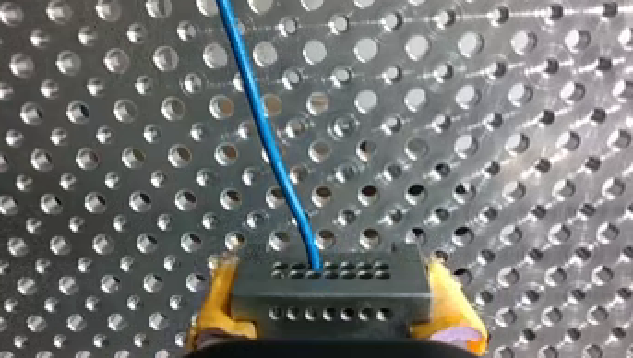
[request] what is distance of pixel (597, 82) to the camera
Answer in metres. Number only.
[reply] 0.219
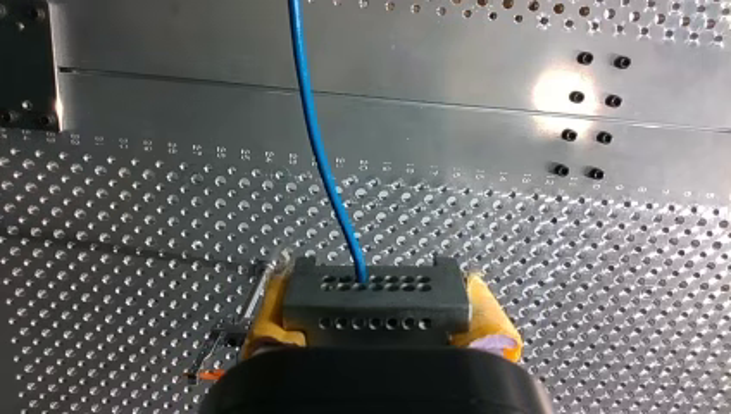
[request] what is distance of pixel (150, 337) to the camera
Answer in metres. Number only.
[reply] 0.488
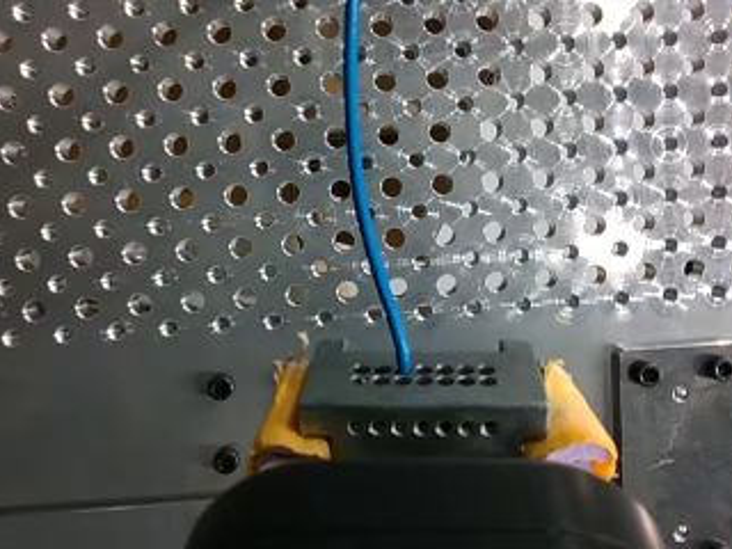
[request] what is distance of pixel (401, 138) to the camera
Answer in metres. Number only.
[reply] 0.267
